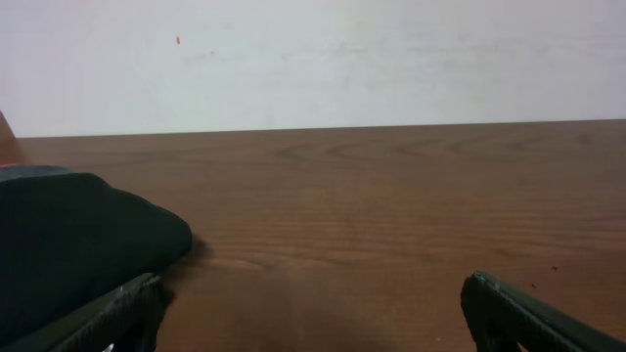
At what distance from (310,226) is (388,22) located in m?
0.37

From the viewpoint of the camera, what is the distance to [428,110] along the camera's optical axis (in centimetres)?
60.4

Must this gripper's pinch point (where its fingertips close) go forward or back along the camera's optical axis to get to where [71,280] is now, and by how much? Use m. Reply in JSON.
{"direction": "forward", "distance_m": 0.098}

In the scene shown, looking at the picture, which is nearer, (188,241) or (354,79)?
(188,241)

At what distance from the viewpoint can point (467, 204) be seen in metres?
0.40

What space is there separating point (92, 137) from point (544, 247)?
736 mm

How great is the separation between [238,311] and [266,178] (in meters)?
0.22

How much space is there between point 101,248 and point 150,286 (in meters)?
0.17

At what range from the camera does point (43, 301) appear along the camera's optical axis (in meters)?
0.18

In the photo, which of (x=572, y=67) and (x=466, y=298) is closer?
(x=466, y=298)

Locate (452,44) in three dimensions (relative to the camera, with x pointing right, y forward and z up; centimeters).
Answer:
(23.7, 54.6, 22.9)

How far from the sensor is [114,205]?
273 millimetres

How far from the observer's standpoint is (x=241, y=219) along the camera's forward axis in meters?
0.38

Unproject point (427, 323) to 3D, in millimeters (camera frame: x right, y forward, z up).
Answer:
(93, 261, -121)

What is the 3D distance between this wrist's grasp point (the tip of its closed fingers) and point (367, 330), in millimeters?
192

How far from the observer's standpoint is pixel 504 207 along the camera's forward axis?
39.3 cm

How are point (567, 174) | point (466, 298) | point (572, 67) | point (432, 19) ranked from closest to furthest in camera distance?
point (466, 298) < point (567, 174) < point (432, 19) < point (572, 67)

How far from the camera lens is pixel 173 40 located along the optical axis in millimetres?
526

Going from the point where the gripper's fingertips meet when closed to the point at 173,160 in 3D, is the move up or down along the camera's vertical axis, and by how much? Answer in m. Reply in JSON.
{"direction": "up", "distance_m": 0.059}

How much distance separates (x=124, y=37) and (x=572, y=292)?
2.254 feet

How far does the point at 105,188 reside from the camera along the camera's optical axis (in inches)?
11.77

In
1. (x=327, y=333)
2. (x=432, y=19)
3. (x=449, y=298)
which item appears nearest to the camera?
(x=327, y=333)

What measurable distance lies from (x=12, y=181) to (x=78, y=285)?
155 millimetres

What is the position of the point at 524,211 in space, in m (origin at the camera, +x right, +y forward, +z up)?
(0.256, 0.385, -0.043)

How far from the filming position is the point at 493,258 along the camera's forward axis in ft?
1.06

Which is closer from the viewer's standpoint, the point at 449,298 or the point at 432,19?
the point at 449,298

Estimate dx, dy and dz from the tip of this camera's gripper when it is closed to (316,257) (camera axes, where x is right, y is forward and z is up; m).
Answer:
(0.002, 0.232, -0.050)
